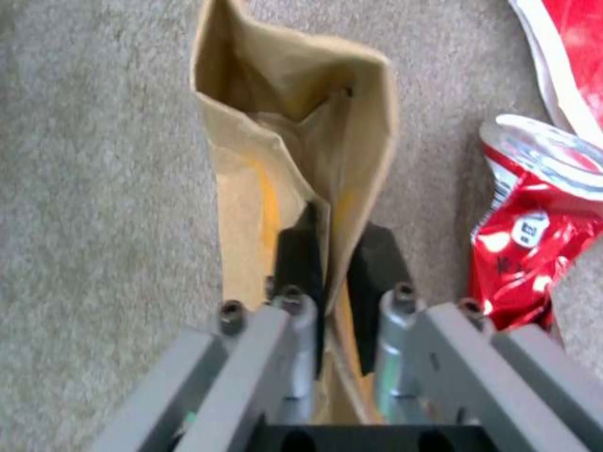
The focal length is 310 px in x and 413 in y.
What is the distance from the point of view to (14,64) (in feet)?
0.534

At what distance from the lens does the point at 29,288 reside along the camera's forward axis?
0.178 metres

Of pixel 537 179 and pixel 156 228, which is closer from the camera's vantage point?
pixel 537 179

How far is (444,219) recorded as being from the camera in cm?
16.4

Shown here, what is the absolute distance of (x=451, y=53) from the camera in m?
0.154

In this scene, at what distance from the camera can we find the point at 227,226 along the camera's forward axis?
165 millimetres

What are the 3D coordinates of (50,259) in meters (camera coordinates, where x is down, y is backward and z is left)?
(0.014, -0.175, 0.146)

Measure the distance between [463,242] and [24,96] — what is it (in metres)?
0.245

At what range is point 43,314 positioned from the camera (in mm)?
180

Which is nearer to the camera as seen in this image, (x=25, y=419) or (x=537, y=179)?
(x=537, y=179)

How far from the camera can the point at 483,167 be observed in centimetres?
16.4

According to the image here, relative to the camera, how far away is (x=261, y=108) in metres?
0.143

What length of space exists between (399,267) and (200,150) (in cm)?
11.7

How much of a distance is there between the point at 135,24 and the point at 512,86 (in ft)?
0.642

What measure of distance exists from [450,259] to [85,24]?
215mm

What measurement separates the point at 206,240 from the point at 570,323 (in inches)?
7.84

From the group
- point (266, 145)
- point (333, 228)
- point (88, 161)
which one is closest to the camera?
point (333, 228)

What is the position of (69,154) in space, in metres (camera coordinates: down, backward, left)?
(-0.030, -0.167, 0.129)

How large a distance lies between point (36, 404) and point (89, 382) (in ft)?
0.120

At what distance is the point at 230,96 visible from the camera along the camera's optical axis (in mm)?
142

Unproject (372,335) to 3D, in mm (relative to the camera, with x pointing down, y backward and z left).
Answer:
(24, -90, -21)

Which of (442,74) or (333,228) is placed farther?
(442,74)

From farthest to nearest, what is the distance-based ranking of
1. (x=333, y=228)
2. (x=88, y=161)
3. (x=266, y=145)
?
(x=88, y=161) > (x=266, y=145) > (x=333, y=228)
